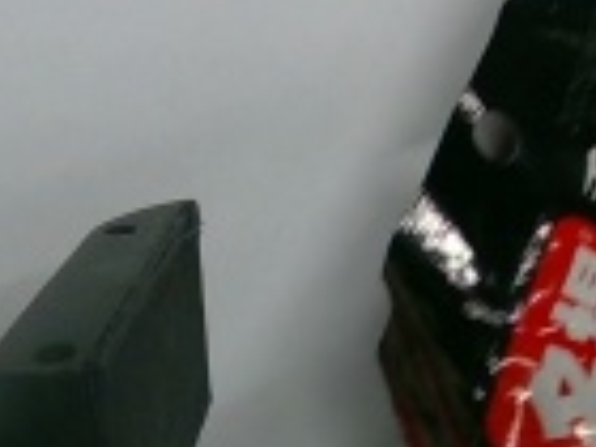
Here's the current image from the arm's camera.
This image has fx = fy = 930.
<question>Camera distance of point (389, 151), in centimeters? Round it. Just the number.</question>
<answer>15</answer>
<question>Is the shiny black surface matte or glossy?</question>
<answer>Glossy</answer>
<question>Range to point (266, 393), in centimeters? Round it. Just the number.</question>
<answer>12</answer>
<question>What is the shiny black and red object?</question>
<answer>Packet</answer>
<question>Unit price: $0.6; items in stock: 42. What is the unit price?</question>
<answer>$0.6</answer>
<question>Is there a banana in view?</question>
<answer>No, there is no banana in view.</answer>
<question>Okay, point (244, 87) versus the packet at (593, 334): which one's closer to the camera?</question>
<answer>packet at (593, 334)</answer>
